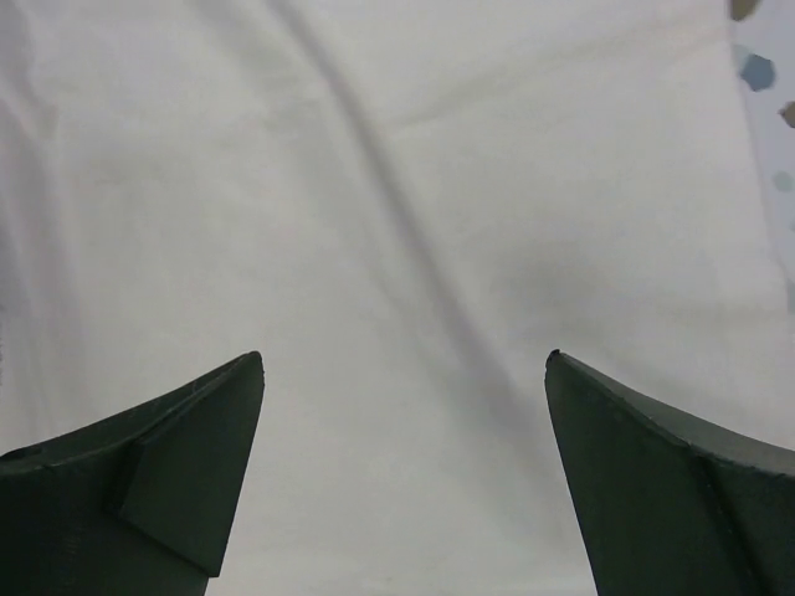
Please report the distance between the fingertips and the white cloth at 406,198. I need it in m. 0.13
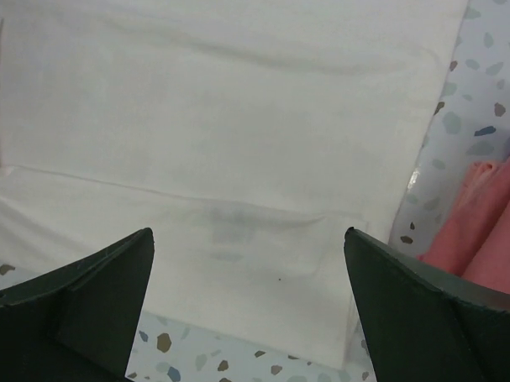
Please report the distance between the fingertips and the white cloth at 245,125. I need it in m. 0.16
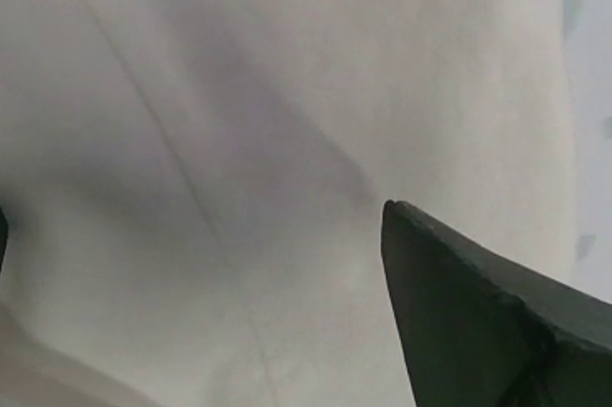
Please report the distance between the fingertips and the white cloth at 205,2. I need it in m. 0.05
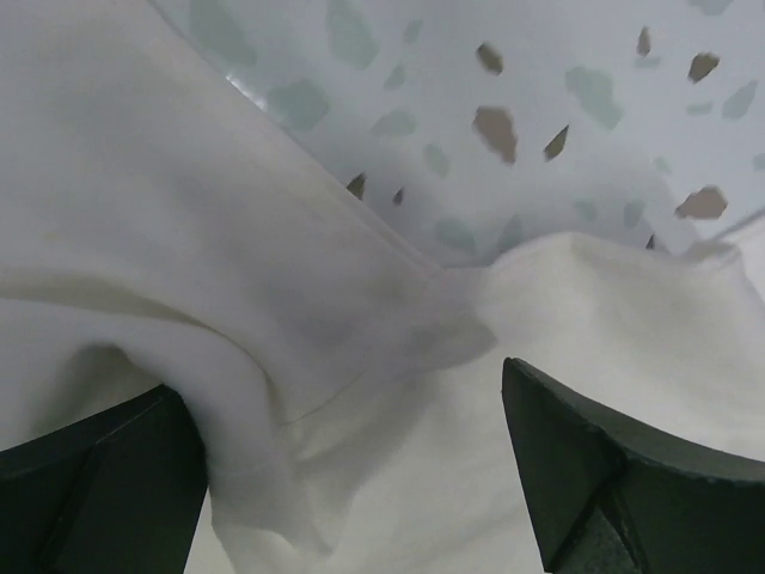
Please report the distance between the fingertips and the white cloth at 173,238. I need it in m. 0.07
